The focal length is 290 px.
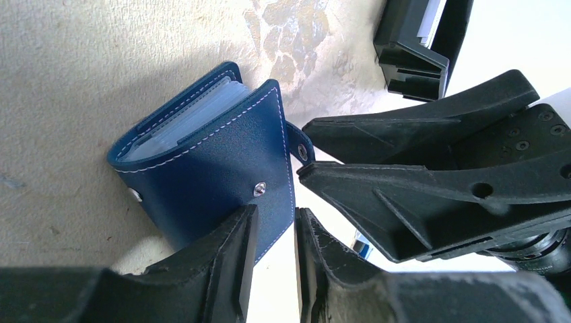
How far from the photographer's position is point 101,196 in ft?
0.343

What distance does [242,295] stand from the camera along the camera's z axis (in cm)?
11.2

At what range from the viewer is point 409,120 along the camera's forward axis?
161mm

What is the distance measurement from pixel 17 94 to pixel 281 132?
0.319ft

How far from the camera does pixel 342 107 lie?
0.296 meters

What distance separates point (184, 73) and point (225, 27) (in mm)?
31

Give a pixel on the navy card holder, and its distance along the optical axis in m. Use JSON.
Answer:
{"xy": [203, 169], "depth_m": 0.113}

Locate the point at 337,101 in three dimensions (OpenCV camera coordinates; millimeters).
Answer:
(46, -60, 280)

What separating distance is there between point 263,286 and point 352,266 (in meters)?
0.206

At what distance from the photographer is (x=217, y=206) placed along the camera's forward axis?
5.09 inches

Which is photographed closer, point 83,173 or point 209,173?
point 83,173

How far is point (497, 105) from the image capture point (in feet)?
0.499

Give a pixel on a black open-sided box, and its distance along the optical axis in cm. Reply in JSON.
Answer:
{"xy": [413, 54], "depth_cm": 29.3}

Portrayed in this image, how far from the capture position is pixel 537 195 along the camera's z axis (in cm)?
11.7

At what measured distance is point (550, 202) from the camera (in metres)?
0.123

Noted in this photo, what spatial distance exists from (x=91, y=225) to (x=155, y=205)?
0.077ft

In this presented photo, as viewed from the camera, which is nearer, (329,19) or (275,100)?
(275,100)

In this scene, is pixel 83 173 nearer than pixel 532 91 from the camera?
Yes

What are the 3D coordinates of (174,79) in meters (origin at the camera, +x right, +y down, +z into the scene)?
(-0.047, -0.034, 0.117)
